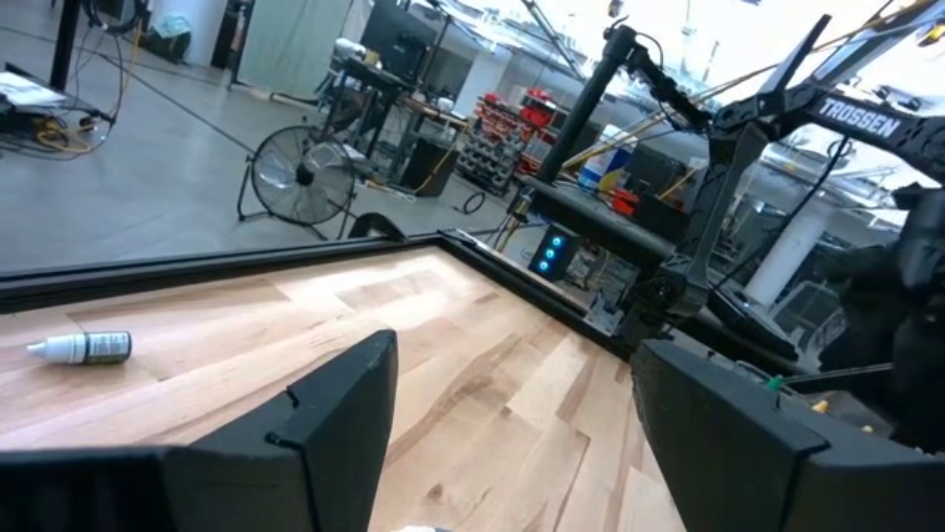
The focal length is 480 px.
the white-capped bottle offset left or right ... 10.1 inches left
distance from camera to the white-capped bottle ... 11.6 inches
